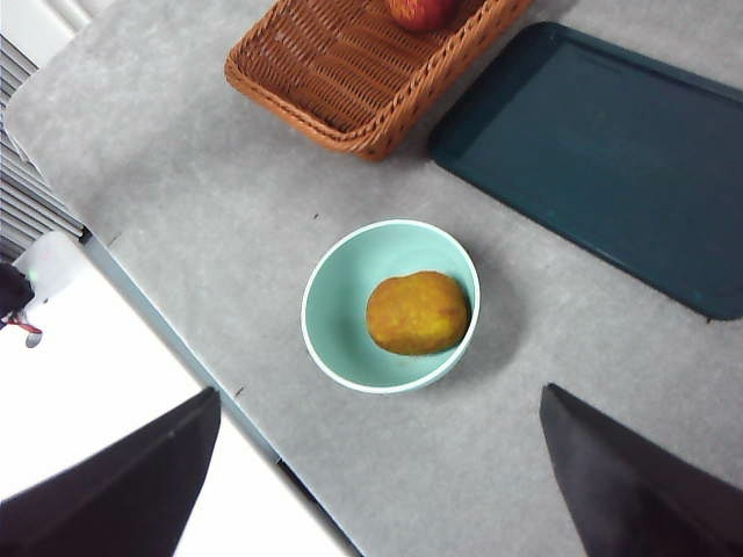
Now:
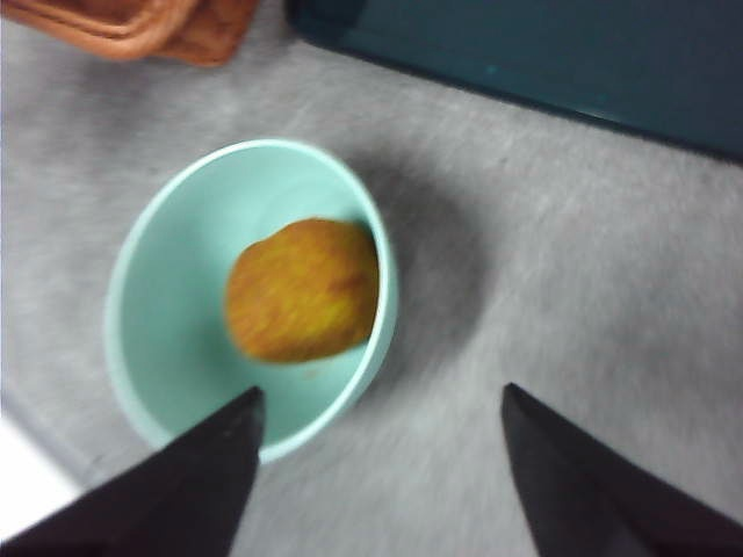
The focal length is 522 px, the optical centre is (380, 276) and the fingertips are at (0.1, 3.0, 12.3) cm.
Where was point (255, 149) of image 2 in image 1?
[411, 225]
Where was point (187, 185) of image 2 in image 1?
[363, 235]
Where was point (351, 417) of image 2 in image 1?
[423, 394]
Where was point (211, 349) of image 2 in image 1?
[345, 333]
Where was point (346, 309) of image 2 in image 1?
[445, 326]
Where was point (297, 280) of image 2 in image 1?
[421, 302]
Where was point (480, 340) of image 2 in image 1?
[512, 367]
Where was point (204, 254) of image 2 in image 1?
[354, 276]
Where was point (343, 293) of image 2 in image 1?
[445, 316]
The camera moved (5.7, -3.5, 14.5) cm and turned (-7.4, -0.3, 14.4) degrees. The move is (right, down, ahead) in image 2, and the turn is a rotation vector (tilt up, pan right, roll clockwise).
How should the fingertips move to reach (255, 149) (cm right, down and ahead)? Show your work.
In image 1: (411, 225)
Lens distortion: small
Without the rotation = (411, 225) rotated by (7.4, 0.3, -14.4) degrees = (392, 150)
Shift in x = 392 - 255 = 137 px
Pixels from centre = 392 - 380 = 12 px
Depth = (focal length * move right - pixels from centre * move ahead) / shift = (522 * 5.7 - 12 * 14.5) / 137 = (2975.4 - 174) / 137 = 2801.4 / 137 = 20.4 cm
Right of the camera = (x - centre x) * depth / focal length = (255 - 380) * 20.4 / 522 = -4.9 cm
Down from the camera = (y - centre y) * depth / focal length = (149 - 276) * 20.4 / 522 = -5.0 cm
Offset = (right, down, depth) - fingertips = (-4.9, -5.0, 20.4) - (0.1, 3.0, 12.3) = (-5.0, -8.0, 8.1) cm
Would closing now pinch that exact spot? no
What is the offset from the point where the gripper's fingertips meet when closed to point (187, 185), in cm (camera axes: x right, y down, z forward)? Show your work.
In image 1: (363, 235)
Lens distortion: small
Without the rotation = (363, 235) rotated by (7.4, 0.3, -14.4) degrees = (347, 172)
Shift in x = 347 - 187 = 160 px
Pixels from centre = 347 - 380 = -33 px
Depth = (focal length * move right - pixels from centre * move ahead) / shift = (522 * 5.7 - (-33) * 14.5) / 160 = (2975.4 - (-478.5)) / 160 = 3453.9 / 160 = 21.6 cm
Right of the camera = (x - centre x) * depth / focal length = (187 - 380) * 21.6 / 522 = -8.0 cm
Down from the camera = (y - centre y) * depth / focal length = (185 - 276) * 21.6 / 522 = -3.8 cm
Offset = (right, down, depth) - fingertips = (-8.0, -3.8, 21.6) - (0.1, 3.0, 12.3) = (-8.1, -6.8, 9.3) cm
Would closing now pinch that exact spot? no
